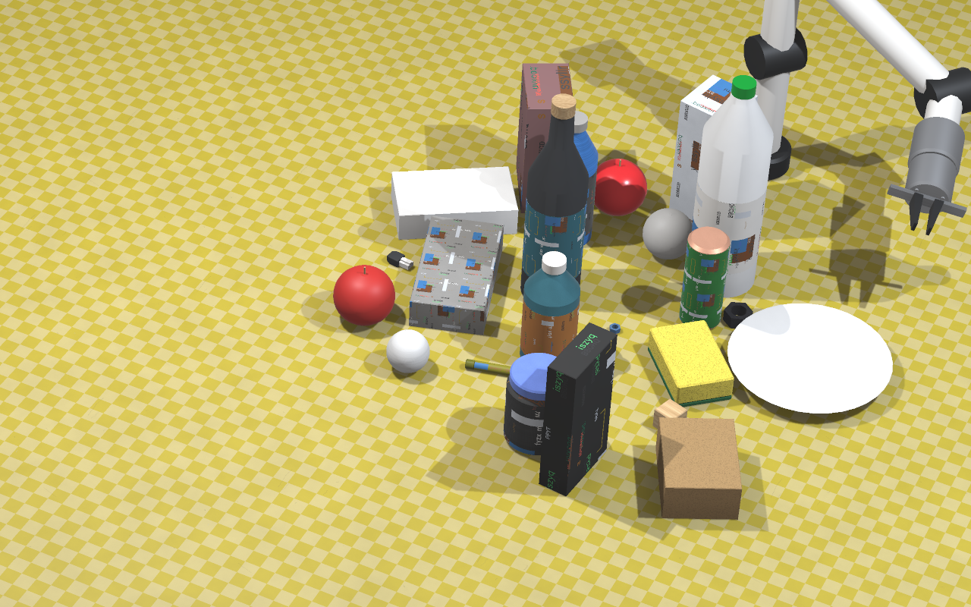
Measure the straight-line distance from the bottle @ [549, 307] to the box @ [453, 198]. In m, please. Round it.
about 0.3 metres
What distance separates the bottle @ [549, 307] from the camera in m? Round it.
about 3.6 metres
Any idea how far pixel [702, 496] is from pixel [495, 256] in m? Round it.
about 0.5 metres
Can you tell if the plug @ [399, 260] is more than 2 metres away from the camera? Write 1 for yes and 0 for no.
1
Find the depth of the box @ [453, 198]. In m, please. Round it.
about 3.8 metres
